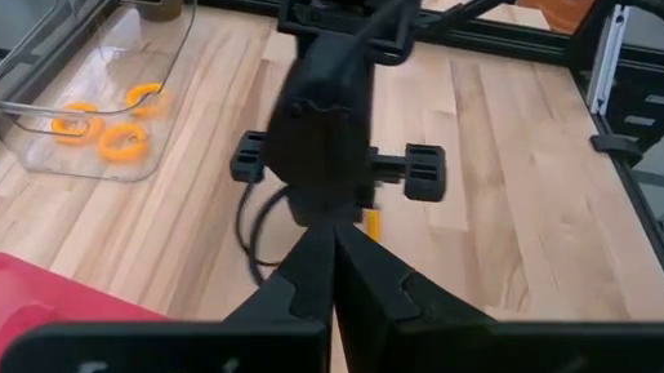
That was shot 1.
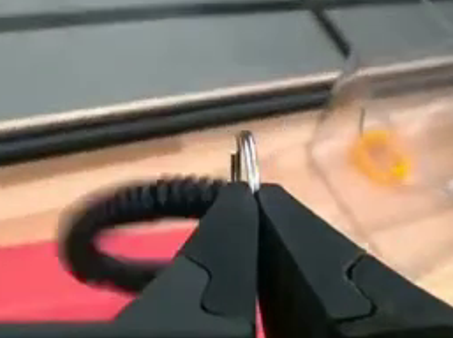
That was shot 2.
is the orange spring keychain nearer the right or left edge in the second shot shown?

Right.

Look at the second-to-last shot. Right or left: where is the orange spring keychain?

Left.

